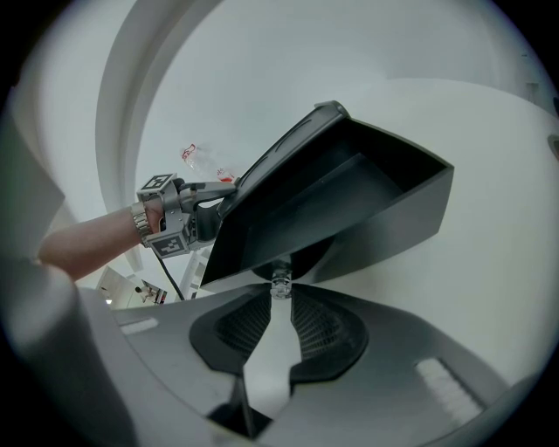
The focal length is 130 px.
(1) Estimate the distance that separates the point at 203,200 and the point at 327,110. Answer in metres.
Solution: 0.249
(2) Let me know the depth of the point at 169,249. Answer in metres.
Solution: 0.175
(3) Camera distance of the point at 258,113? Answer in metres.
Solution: 0.361
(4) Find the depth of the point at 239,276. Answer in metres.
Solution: 0.129
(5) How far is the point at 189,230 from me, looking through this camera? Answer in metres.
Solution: 0.196
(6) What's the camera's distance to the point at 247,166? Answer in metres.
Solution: 0.498
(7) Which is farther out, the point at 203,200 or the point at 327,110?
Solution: point at 203,200
